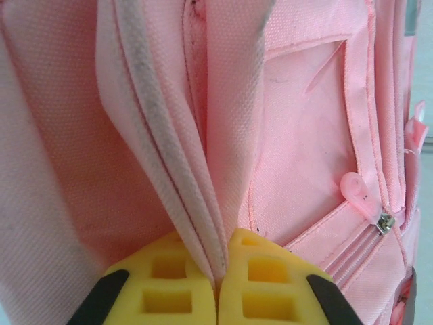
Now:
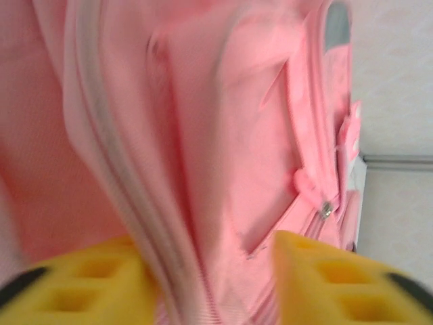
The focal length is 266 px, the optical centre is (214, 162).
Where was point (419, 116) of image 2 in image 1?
out of view
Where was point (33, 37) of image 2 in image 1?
out of view
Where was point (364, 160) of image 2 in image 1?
hidden
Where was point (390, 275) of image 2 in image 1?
on the gripper
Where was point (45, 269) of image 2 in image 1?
on the gripper
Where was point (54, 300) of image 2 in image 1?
on the gripper
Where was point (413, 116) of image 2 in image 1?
out of view
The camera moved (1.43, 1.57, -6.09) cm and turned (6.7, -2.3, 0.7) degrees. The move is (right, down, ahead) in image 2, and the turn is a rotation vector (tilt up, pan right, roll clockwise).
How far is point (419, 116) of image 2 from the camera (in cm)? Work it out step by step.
Match in image 1: out of view, so can't triangulate
Estimated depth ~ 47.5 cm
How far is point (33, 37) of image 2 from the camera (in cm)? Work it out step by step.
Match in image 1: out of view, so can't triangulate
Estimated depth ~ 8.4 cm
